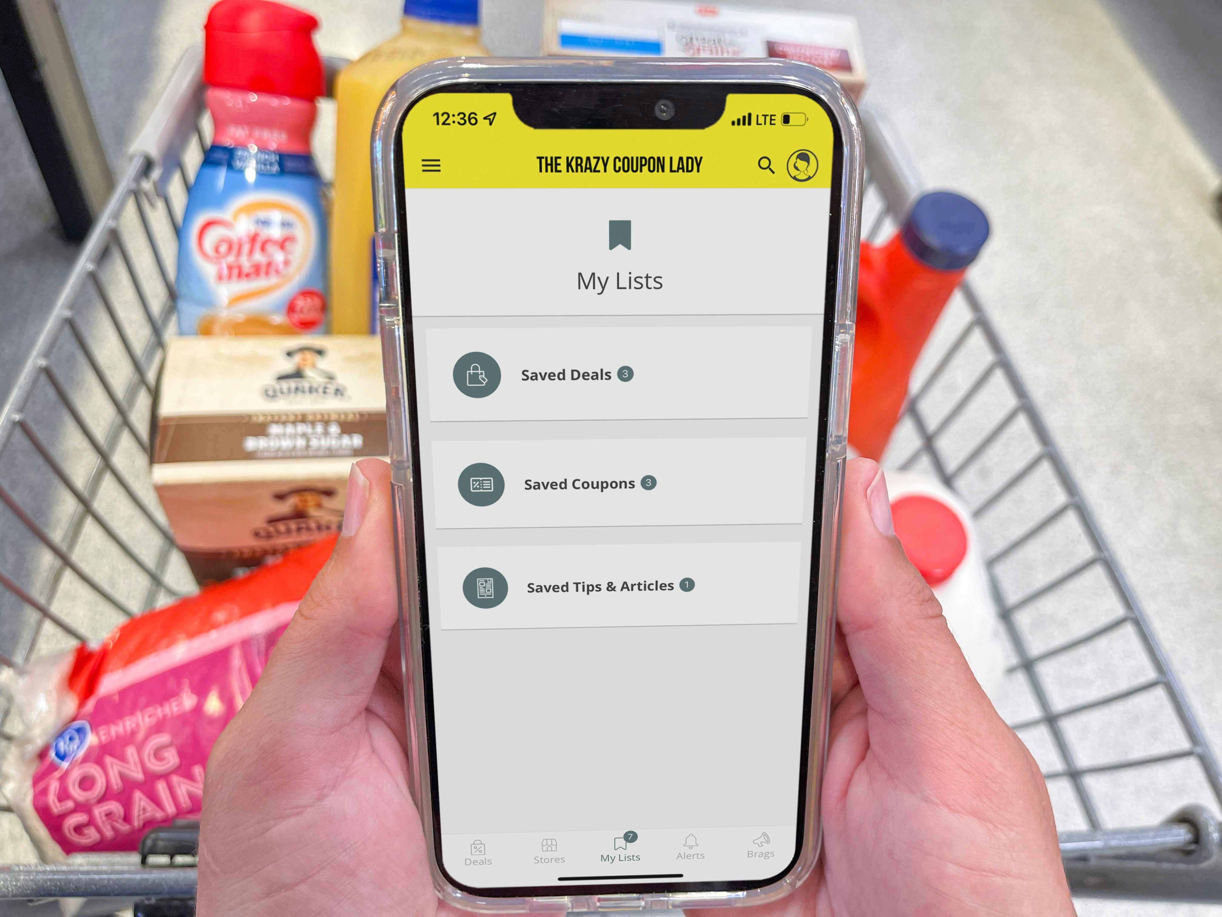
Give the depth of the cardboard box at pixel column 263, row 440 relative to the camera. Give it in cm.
57.0 centimetres

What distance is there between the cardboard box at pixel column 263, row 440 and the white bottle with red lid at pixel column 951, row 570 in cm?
32.1 centimetres

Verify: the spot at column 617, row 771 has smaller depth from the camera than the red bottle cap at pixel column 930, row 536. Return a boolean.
True

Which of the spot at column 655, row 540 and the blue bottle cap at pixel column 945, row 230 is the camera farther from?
The blue bottle cap at pixel column 945, row 230

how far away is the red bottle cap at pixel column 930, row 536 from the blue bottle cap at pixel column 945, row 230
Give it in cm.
14.1 centimetres

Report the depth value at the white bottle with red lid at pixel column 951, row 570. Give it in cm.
58.6 centimetres

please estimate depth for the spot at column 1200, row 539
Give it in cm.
80.6 centimetres

